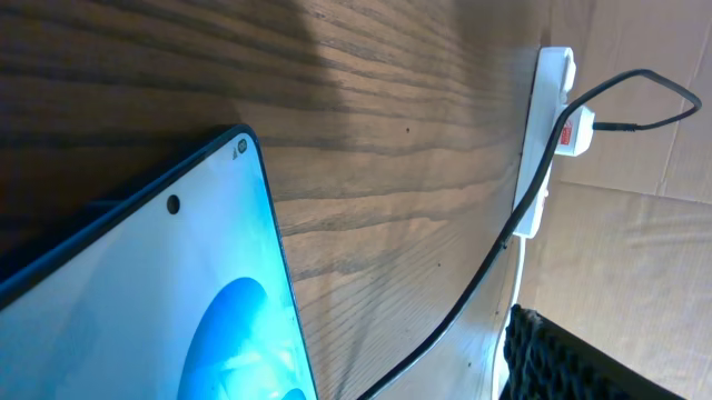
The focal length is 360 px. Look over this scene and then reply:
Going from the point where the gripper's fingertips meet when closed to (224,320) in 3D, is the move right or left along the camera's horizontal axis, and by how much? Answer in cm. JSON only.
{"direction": "left", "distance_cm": 3.4}

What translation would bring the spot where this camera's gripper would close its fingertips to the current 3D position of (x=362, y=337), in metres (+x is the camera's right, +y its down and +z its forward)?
(0.002, 0.034, 0.083)

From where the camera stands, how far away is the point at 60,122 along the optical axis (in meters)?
0.065

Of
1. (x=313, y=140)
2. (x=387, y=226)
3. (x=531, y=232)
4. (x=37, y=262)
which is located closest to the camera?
(x=37, y=262)

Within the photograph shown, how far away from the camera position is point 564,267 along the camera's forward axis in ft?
2.594

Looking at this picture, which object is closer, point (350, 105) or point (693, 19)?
point (350, 105)

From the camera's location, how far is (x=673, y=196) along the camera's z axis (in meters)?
0.653

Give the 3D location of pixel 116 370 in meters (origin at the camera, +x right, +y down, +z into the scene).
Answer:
(-0.044, 0.031, 0.065)

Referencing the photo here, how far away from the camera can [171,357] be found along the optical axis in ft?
0.262

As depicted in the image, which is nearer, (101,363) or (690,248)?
(101,363)

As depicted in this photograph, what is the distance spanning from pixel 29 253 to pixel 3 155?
18mm

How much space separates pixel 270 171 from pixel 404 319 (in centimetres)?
14.5

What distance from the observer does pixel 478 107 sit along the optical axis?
0.251 metres

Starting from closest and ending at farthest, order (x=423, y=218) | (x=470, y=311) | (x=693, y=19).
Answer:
(x=423, y=218) < (x=470, y=311) < (x=693, y=19)

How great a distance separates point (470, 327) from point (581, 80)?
1.980 feet

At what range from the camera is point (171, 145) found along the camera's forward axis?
82mm

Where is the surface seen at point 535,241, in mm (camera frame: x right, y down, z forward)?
(338, 79, 690)

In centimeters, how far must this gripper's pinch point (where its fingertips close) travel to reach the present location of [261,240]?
3.5

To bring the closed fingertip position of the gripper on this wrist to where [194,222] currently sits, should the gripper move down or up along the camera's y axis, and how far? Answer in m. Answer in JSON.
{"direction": "up", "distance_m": 0.029}

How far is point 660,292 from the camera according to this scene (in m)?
0.689

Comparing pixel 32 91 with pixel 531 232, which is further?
pixel 531 232

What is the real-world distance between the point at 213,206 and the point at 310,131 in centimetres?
4.6

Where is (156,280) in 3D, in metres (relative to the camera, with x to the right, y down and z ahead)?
(-0.043, 0.017, 0.075)

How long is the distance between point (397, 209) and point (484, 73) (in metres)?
0.132

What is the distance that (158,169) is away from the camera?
0.081 metres

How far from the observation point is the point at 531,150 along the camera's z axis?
387 millimetres

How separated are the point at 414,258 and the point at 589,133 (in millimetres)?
270
